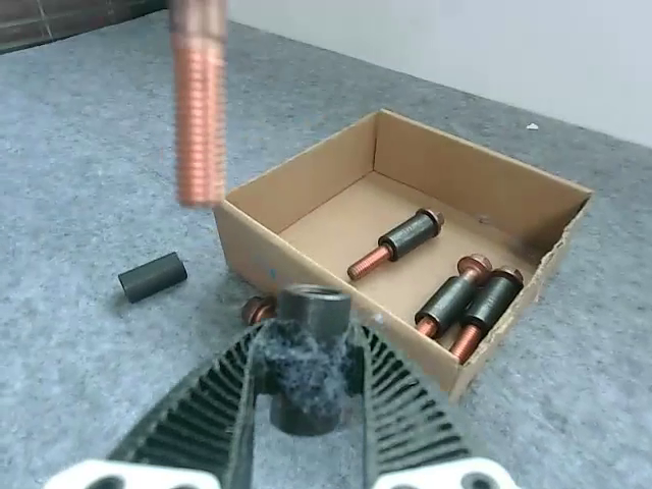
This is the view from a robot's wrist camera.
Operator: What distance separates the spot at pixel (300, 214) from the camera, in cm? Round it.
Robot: ~31 cm
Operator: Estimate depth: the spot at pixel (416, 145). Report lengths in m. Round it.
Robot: ~0.32 m
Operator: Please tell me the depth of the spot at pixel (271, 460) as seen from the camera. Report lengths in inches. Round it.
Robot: ~8 in
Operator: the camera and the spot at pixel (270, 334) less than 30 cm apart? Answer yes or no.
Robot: yes
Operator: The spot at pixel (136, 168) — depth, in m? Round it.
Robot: ~0.36 m
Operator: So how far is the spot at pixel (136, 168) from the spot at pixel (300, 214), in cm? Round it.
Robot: ~15 cm
